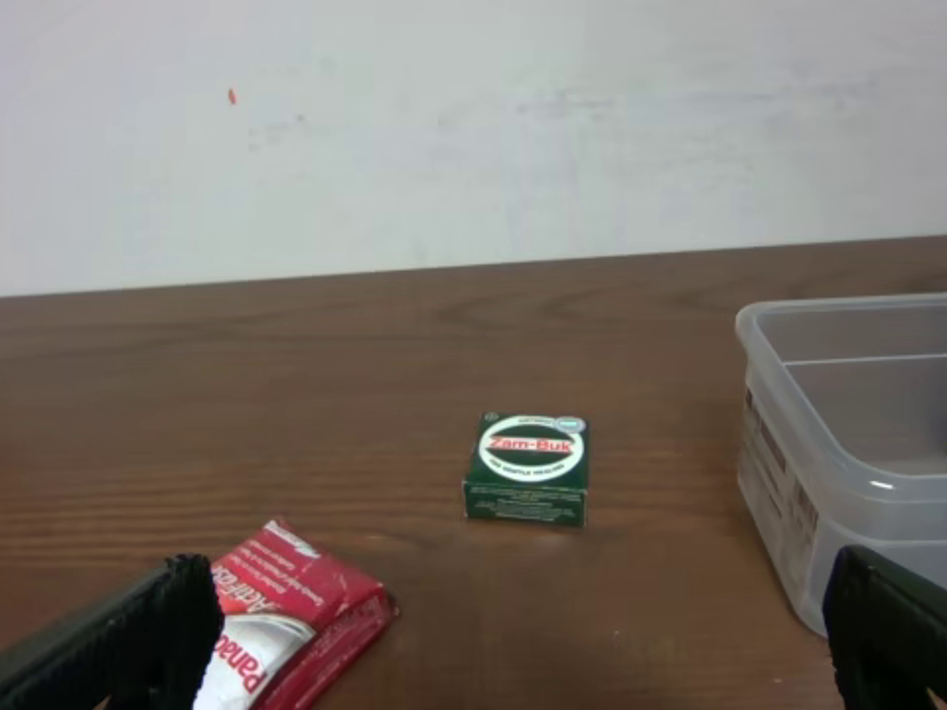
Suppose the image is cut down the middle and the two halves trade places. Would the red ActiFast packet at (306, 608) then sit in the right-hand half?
yes
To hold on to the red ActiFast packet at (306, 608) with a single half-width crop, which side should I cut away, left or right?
right
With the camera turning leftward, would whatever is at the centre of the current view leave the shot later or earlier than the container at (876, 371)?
later
